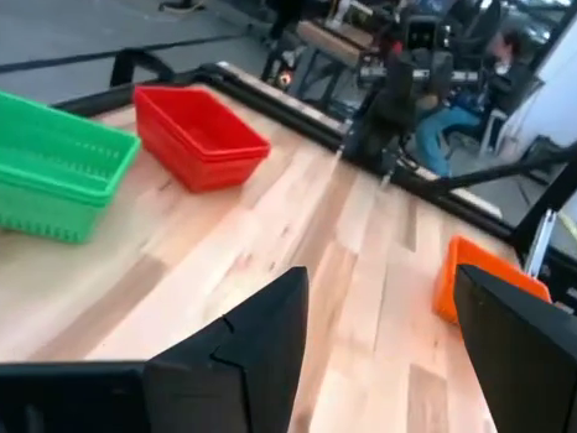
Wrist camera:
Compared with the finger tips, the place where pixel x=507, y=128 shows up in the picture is higher.
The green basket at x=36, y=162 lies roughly 438 mm from the fingertips.
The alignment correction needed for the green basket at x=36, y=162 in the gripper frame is 321 mm to the left and 32 mm down.
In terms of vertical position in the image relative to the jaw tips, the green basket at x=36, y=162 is further up.
